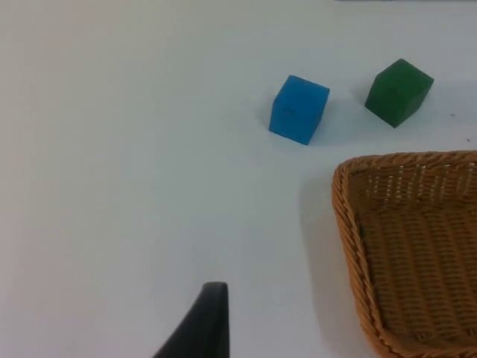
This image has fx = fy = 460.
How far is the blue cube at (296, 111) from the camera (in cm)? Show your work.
Physical size: about 6.6 cm
Endpoints: (287, 137), (308, 81)
Apparent size = sqrt((308 - 287)^2 + (137 - 81)^2) = 60 px
Depth = focal length * physical size / apparent size = 460 * 6.6 / 60 = 50.6 cm
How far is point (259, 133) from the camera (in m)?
0.535
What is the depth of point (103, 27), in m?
0.633
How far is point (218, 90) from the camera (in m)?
0.572
